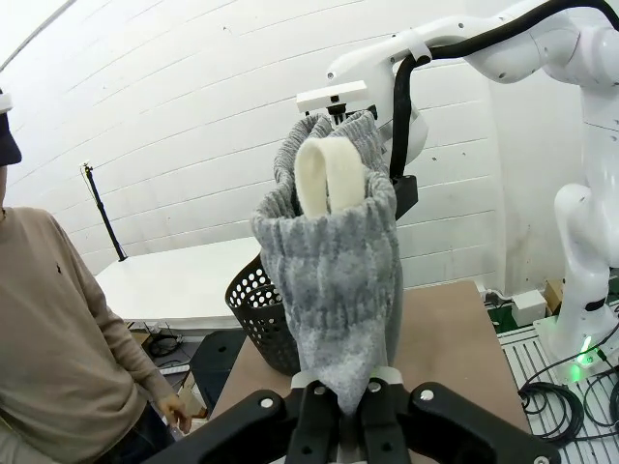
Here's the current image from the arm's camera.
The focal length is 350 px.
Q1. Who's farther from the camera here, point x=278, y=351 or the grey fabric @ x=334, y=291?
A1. Point x=278, y=351

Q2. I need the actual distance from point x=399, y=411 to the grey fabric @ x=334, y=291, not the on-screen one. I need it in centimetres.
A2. About 4.1 cm

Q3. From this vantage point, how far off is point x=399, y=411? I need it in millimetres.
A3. About 90 mm

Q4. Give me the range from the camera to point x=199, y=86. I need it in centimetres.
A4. About 172.0 cm

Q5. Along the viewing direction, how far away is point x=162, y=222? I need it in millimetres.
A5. About 2048 mm

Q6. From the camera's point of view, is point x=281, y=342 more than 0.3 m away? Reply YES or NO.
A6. YES

